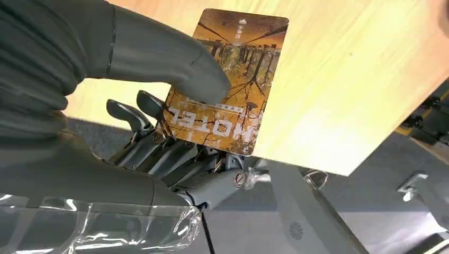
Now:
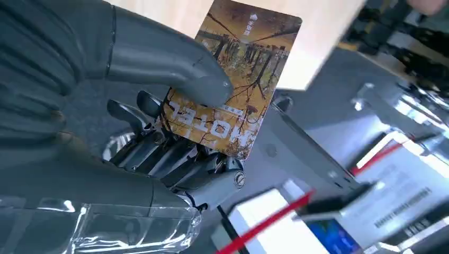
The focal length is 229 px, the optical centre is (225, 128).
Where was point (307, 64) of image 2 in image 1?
[355, 145]
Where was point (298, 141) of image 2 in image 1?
[331, 228]
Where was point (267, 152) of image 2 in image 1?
[290, 231]
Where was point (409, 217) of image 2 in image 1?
out of view
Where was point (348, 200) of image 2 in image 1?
out of view
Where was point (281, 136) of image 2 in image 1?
[310, 217]
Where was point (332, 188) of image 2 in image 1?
out of view
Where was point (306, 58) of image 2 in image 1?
[355, 138]
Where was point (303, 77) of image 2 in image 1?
[348, 160]
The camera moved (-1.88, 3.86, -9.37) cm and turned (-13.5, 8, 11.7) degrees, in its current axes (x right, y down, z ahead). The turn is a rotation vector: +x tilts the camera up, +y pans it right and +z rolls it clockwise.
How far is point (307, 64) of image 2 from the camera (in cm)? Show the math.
Match in image 1: (355, 145)
Lens distortion: small
Without the rotation = (355, 145) rotated by (13.5, -8, -11.7) degrees = (313, 69)
Disparity in x = 313 - 307 = 6 px, too small to triangulate
Estimated depth: about 55.8 cm
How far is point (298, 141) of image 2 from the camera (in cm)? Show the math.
Match in image 1: (331, 228)
Lens distortion: small
Without the rotation = (331, 228) rotated by (13.5, -8, -11.7) degrees = (300, 148)
Disparity in y = 148 - 141 = 7 px, too small to triangulate
Estimated depth: about 140.9 cm
